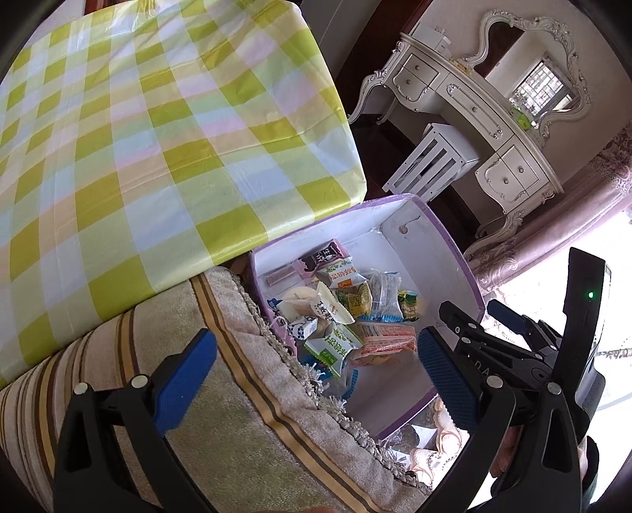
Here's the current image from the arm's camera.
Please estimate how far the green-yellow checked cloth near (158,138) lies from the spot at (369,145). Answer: ~1520 mm
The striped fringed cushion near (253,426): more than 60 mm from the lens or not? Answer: yes
